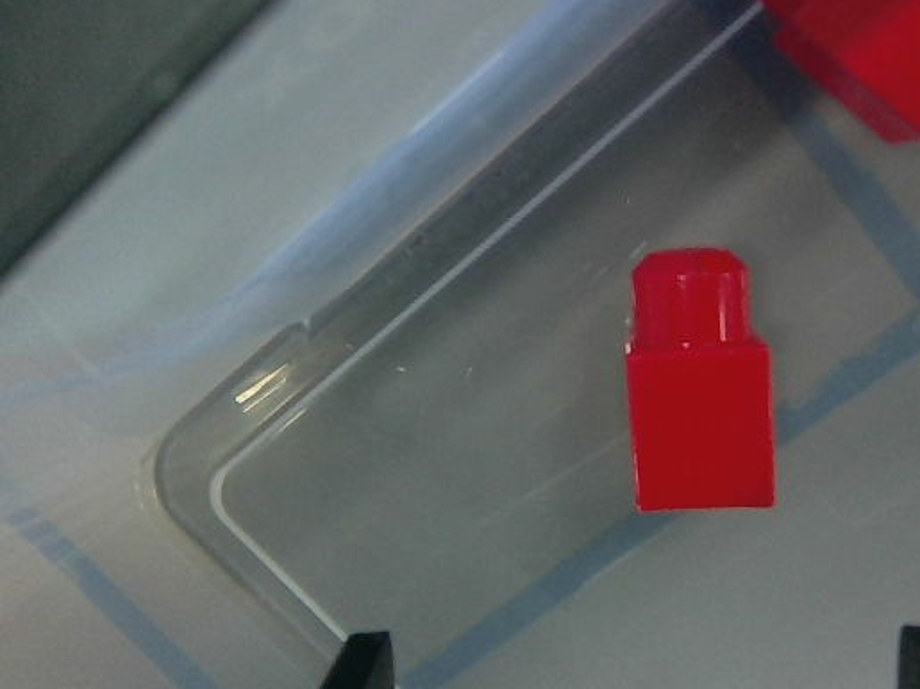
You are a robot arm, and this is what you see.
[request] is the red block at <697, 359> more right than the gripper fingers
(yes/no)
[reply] Yes
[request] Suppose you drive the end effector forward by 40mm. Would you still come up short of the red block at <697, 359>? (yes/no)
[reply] No
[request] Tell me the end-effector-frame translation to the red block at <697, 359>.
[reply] Right: 13mm, up: 53mm, forward: 24mm
